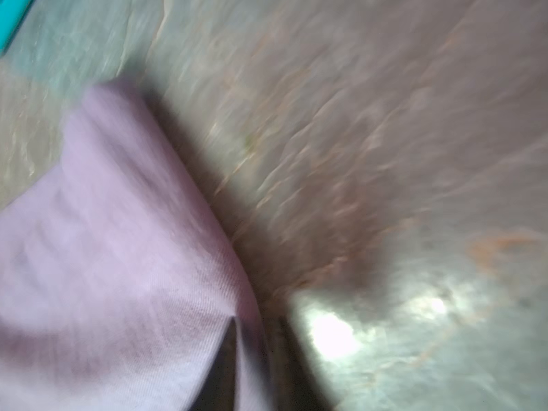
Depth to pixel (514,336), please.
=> approximately 9.5 cm
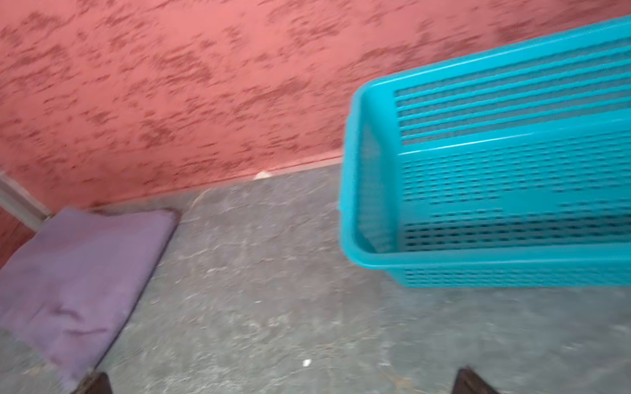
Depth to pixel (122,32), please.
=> approximately 43.7 cm
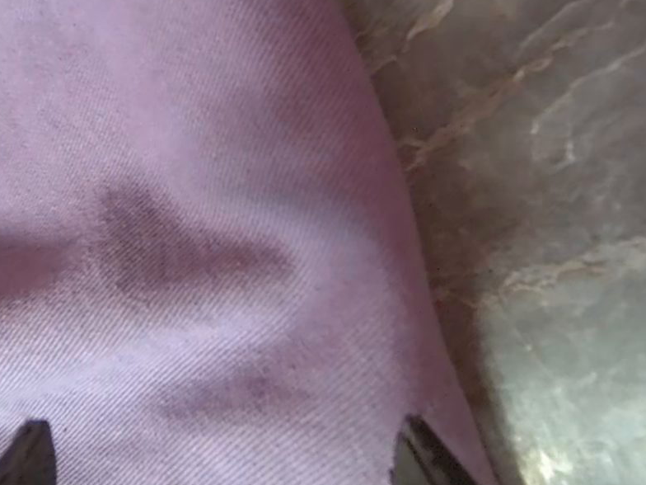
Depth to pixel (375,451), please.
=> approximately 14.8 cm
